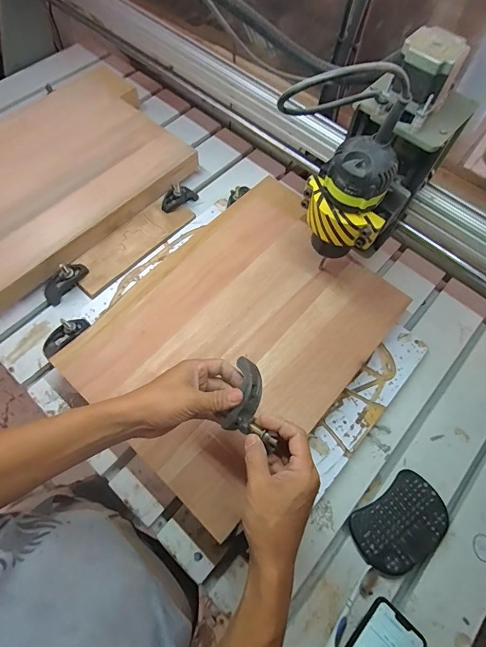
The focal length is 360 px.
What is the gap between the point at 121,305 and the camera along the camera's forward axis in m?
0.600

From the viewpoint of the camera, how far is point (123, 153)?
74.2cm

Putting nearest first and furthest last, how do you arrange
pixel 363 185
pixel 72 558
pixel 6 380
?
pixel 72 558, pixel 363 185, pixel 6 380

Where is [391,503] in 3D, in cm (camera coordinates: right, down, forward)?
(21.8, 26.4, 53.1)

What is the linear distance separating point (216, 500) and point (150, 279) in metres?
0.363

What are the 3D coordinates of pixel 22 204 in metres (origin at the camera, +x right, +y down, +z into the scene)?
(-0.408, -0.221, 0.672)

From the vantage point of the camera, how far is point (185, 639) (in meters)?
0.433

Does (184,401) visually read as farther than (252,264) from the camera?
No

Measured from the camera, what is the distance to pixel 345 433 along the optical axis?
56.6 cm

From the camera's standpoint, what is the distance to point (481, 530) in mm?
533

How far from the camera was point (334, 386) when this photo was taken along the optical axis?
1.801 feet

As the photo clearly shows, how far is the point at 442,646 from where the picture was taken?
1.553 feet

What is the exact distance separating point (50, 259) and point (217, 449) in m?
0.438

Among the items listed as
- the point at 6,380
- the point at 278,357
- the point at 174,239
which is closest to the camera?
the point at 278,357

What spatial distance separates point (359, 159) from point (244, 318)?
28.8cm

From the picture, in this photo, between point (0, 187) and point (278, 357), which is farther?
point (0, 187)

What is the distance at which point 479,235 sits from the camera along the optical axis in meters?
0.535

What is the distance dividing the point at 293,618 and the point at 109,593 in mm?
292

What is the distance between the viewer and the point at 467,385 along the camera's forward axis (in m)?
0.627

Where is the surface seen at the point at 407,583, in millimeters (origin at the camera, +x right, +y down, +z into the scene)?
(230, 365, 507)

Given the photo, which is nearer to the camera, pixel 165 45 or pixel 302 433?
pixel 302 433

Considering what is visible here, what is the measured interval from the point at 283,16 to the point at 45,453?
115.1 cm

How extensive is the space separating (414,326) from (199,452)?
0.452 metres
